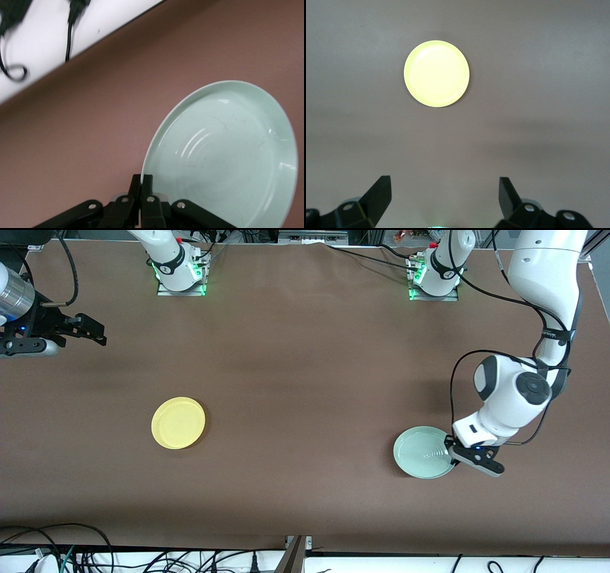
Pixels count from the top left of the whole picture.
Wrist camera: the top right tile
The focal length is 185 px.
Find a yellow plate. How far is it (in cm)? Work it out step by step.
Pixel: (436, 73)
Edge pixels: (436, 40), (436, 107)
Apparent size = 107 - 40 = 67 px
True size ≈ 18.6 cm
Distance = focal length · true size / apparent size = 185 · 18.6 / 67 = 51.4 cm
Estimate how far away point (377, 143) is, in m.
0.584
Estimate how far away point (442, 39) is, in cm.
51.5
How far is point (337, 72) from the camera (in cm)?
53.9
